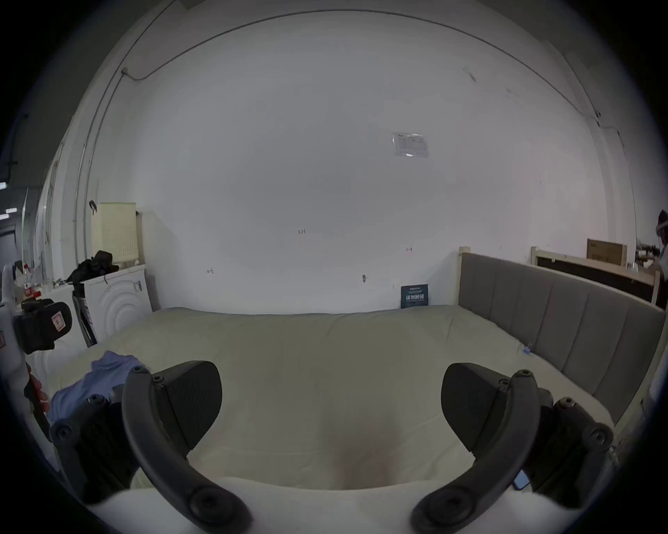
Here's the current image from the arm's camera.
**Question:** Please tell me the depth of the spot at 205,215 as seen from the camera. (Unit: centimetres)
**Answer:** 106.3 cm

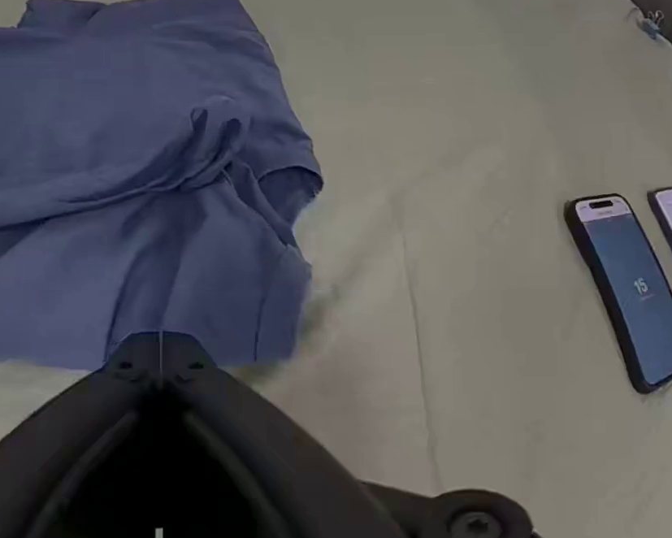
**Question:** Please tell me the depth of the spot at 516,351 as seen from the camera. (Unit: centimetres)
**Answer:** 26.9 cm

